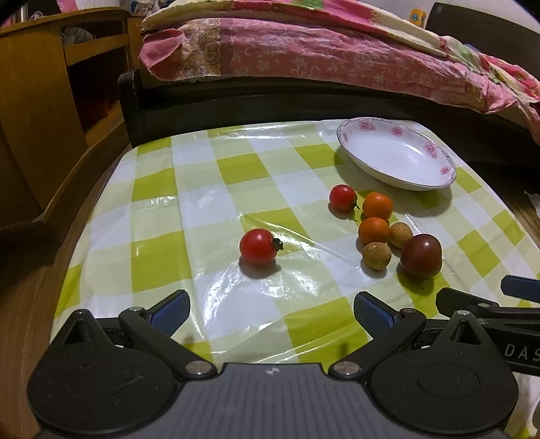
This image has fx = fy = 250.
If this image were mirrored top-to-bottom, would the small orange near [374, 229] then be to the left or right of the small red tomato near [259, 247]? Right
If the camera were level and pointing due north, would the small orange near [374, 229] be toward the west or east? East
